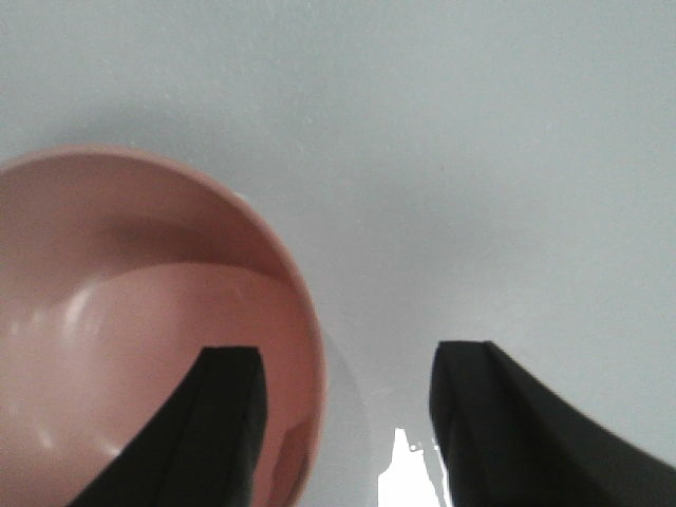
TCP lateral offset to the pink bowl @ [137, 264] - Left 7.3 cm
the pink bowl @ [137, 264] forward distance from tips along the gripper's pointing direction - 7.2 cm
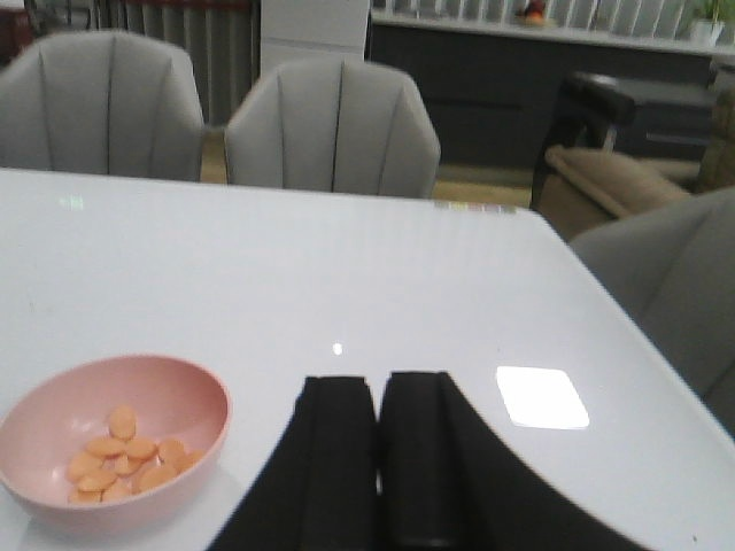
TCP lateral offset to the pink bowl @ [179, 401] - Left 14.0 cm
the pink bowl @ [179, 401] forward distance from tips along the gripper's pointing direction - 25.6 cm
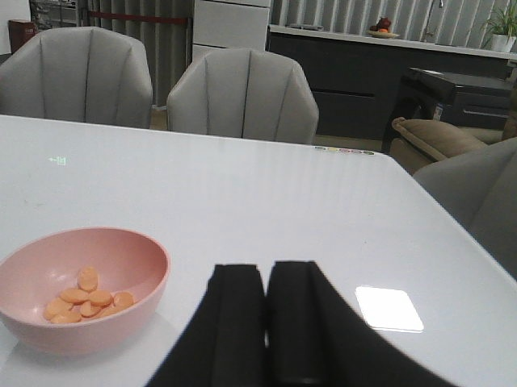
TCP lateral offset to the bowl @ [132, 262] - Left 12.7 cm
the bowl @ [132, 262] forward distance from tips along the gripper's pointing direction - 24.3 cm
